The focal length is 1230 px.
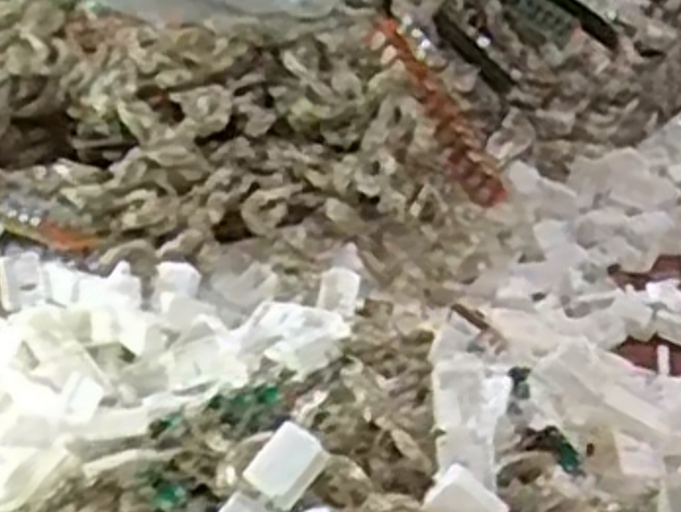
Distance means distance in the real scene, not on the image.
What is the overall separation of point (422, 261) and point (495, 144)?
101 mm

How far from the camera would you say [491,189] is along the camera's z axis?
0.69 meters

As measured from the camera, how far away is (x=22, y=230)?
673 mm

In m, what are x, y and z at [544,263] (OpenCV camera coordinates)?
(0.118, 0.004, 0.707)

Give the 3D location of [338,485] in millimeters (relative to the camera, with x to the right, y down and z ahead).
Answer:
(0, 80, 434)

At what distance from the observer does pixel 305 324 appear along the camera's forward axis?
56.9 centimetres

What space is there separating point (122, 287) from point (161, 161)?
0.360 feet

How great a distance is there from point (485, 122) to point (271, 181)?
6.58 inches

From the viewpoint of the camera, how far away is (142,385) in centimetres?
58.5

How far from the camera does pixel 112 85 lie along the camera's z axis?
73.8 centimetres

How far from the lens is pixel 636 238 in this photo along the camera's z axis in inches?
28.95

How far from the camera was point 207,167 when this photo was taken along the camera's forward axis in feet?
2.30

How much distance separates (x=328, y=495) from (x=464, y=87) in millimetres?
400

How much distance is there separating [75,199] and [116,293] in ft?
0.36

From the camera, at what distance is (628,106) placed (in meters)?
0.82

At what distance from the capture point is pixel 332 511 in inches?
17.05

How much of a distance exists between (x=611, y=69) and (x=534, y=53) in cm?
5.5

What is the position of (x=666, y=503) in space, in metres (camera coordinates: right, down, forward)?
(0.131, 0.100, 0.483)
